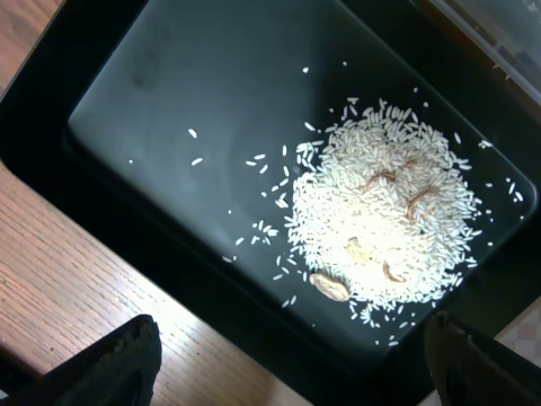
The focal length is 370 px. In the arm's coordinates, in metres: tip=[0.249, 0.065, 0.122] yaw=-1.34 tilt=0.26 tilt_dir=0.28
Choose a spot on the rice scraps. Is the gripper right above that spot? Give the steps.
Rice scraps: pixel (383, 220)
Going straight down, the gripper lands at: (291, 218)
Offset right in the image: about 0.054 m
Offset up in the image: about 0.002 m
Image right, in the arm's axes = (cos(yaw), sin(yaw)) = (cos(-1.34), sin(-1.34)) = (0.229, -0.973)
Image up, in the arm's axes = (-sin(yaw), cos(yaw)) = (0.973, 0.229)
Move = offset right * image right + offset up * image up = 0.054 * (0.229, -0.973) + 0.002 * (0.973, 0.229) = (0.014, -0.052) m
New position = tip + move = (0.249, 0.065) + (0.014, -0.052) = (0.263, 0.013) m
Length of the move = sqrt(0.014^2 + (-0.052)^2) = 0.054 m
Lined up (within 0.02 m)? 0.054 >= 0.02, so no
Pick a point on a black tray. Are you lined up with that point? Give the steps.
Black tray: pixel (63, 103)
Going straight down, the gripper lands at: (291, 218)
Offset right in the image: about -0.130 m
Offset up in the image: about 0.067 m
Image right, in the arm's axes = (cos(yaw), sin(yaw)) = (cos(-1.34), sin(-1.34)) = (0.229, -0.973)
Image up, in the arm's axes = (-sin(yaw), cos(yaw)) = (0.973, 0.229)
Move = offset right * image right + offset up * image up = -0.130 * (0.229, -0.973) + 0.067 * (0.973, 0.229) = (0.035, 0.142) m
New position = tip + move = (0.249, 0.065) + (0.035, 0.142) = (0.284, 0.207) m
Length of the move = sqrt(0.035^2 + 0.142^2) = 0.146 m
Lined up (within 0.02 m)? 0.146 >= 0.02, so no
